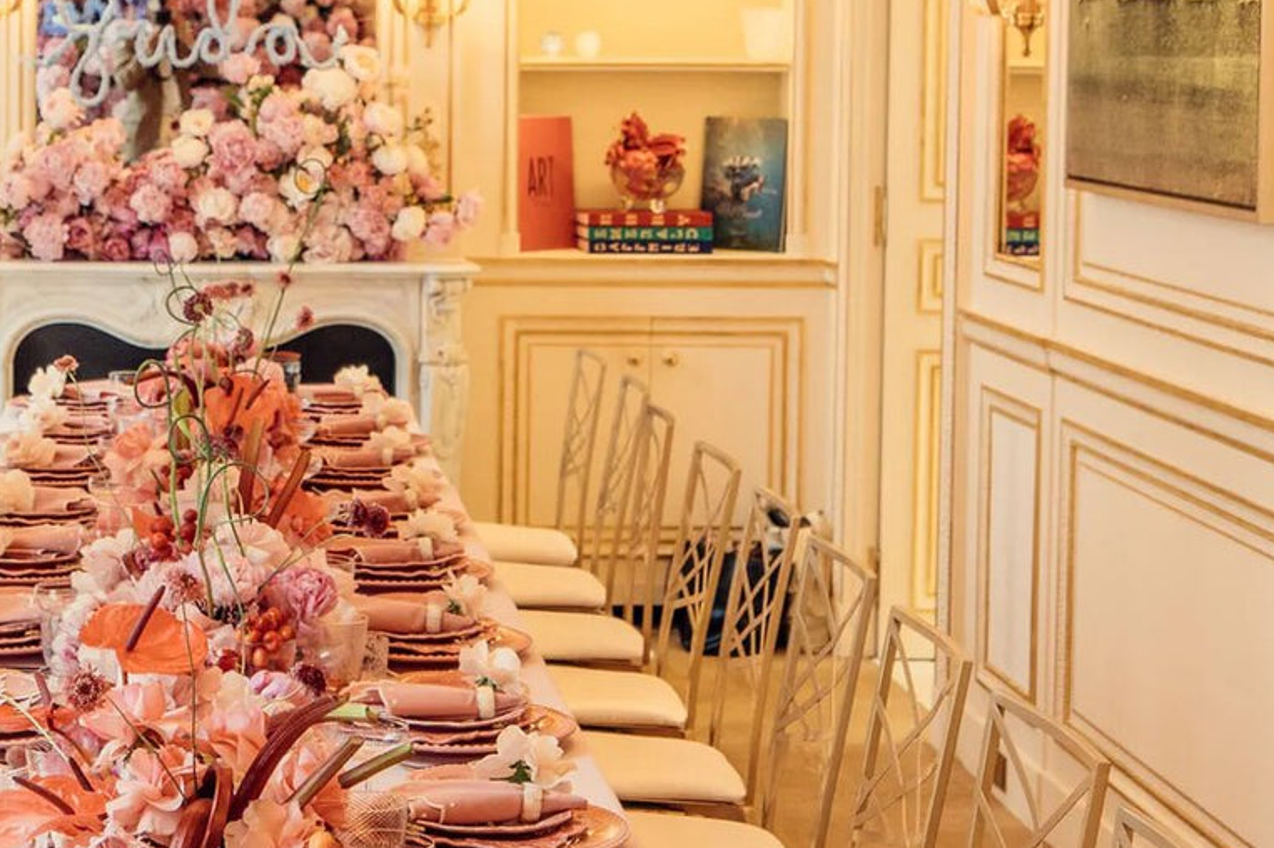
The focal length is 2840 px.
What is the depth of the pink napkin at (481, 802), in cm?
312.7
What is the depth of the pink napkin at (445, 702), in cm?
364.3
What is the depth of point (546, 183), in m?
8.352
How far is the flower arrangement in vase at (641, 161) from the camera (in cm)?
829.7
